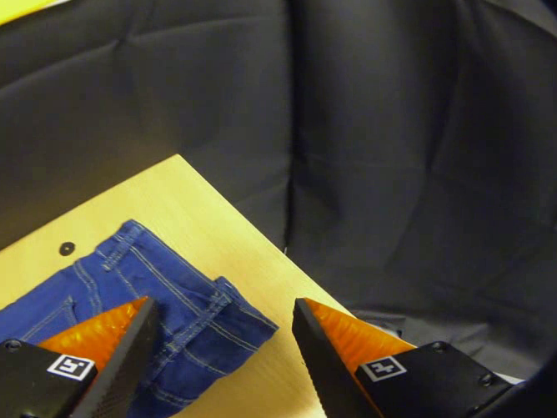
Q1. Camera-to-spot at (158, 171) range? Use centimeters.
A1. About 32.3 centimeters from the camera.

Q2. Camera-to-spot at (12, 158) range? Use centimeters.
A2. About 15.8 centimeters from the camera.

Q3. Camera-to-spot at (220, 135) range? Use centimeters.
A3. About 37.0 centimeters from the camera.

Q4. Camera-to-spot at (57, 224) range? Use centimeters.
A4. About 25.2 centimeters from the camera.

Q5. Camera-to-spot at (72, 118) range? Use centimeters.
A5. About 18.9 centimeters from the camera.

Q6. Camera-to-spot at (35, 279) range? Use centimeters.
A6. About 19.8 centimeters from the camera.

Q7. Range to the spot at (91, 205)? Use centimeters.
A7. Close to 27.7 centimeters.

